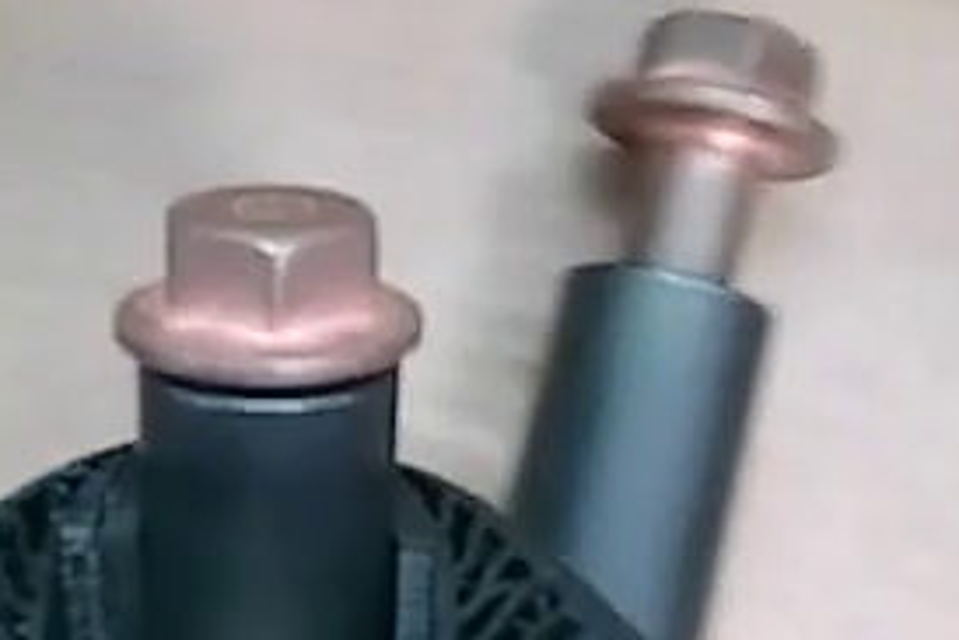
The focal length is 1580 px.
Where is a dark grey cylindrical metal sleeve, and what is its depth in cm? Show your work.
Location: (631, 452)
Endpoints: (528, 437), (733, 483)
Size in the image = sqrt((733 - 528)^2 + (483 - 437)^2) = 210 px
Physical size: about 1.7 cm
Distance = focal length * physical size / size in the image = 1580 * 1.7 / 210 = 12.8 cm
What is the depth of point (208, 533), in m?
0.115
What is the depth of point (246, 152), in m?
0.157
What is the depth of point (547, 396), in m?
0.138
